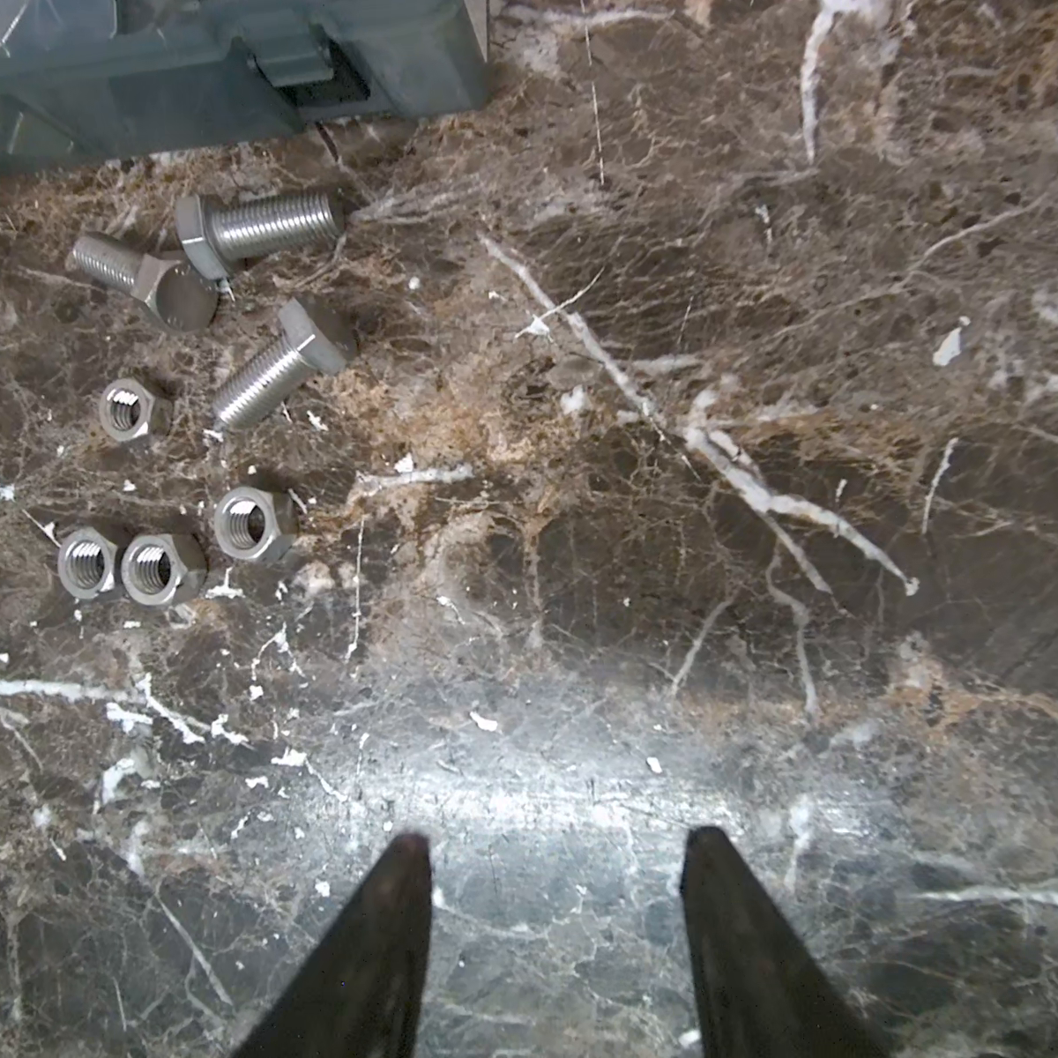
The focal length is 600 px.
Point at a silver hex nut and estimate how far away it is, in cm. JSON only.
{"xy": [163, 570], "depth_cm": 22.1}
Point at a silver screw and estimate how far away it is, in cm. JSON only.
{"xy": [251, 229], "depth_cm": 19.8}
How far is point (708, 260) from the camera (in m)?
0.189
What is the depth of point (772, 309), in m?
0.186
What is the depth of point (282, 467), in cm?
21.4
